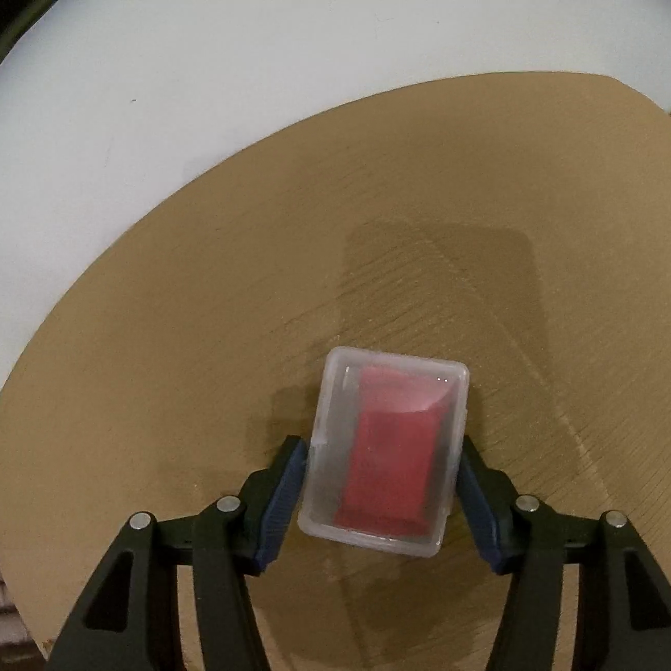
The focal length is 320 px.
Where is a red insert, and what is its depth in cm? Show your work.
Pixel: (403, 409)
Endpoints: (352, 446), (433, 460)
Span in the image = √((433 − 352)² + (460 − 446)²) = 82 px
Real span ≈ 2.9 cm
Depth = focal length × real span / span in the image = 320 × 2.9 / 82 = 11.3 cm
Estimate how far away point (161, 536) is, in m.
0.06
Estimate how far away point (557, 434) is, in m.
0.13
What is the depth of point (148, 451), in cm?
14.1
